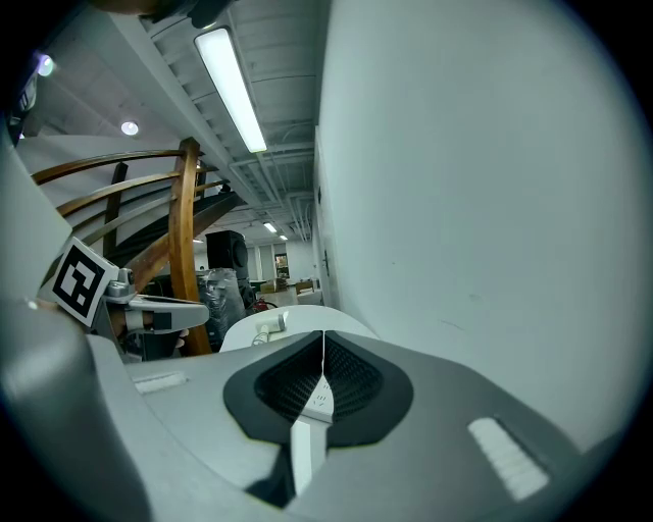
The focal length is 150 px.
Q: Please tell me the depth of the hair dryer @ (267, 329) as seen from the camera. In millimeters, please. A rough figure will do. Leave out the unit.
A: 559
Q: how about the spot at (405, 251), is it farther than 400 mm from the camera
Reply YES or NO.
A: NO
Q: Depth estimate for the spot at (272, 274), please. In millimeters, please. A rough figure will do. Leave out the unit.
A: 4305
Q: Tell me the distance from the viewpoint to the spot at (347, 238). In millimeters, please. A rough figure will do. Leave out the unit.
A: 726
